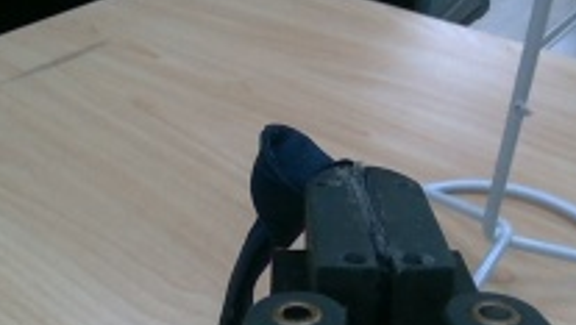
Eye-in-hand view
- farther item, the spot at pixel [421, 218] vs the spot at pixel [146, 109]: the spot at pixel [146, 109]
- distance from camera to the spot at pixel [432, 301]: 79 mm
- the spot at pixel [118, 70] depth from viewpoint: 431 mm
